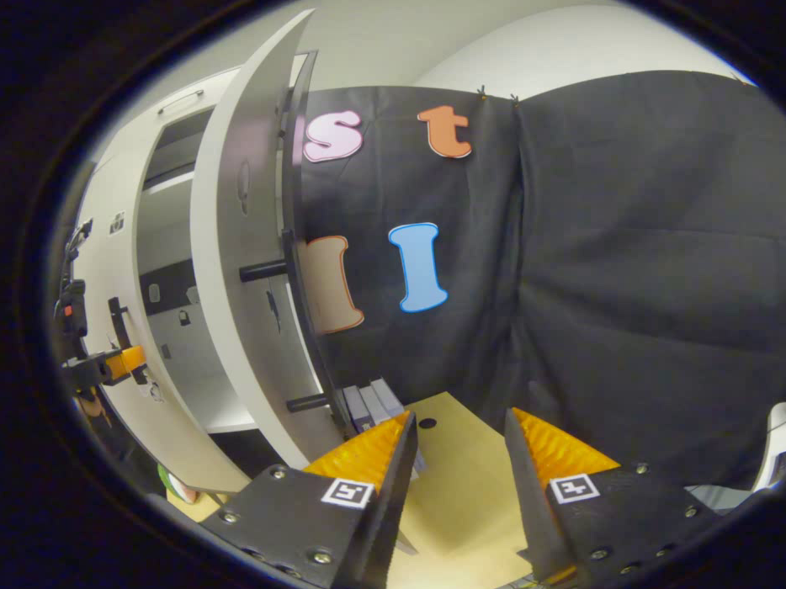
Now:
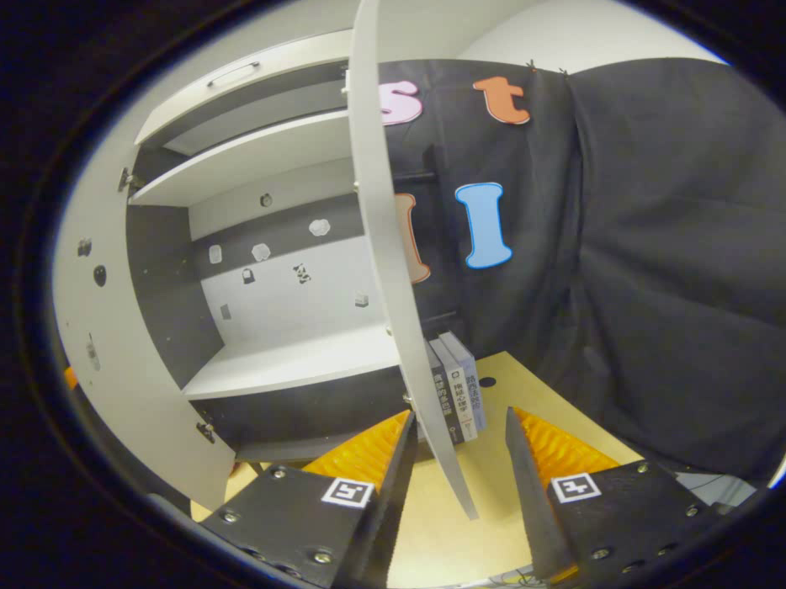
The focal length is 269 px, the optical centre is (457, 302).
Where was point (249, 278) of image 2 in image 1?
[185, 319]
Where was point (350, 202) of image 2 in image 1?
[279, 245]
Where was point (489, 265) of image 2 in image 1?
[424, 308]
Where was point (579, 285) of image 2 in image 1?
[519, 322]
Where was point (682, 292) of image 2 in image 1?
[627, 326]
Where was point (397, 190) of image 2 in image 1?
[330, 230]
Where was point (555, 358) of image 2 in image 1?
[500, 395]
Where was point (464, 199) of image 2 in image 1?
[397, 241]
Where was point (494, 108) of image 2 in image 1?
[435, 141]
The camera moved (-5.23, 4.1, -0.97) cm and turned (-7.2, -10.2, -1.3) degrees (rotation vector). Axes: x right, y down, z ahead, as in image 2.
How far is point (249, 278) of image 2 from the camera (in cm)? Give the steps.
In image 1: (185, 319)
Lens distortion: too large to triangulate
Estimated depth ≈ 46.2 cm
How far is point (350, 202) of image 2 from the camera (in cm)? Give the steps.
In image 1: (279, 245)
Lens distortion: too large to triangulate
Estimated depth ≈ 50.1 cm
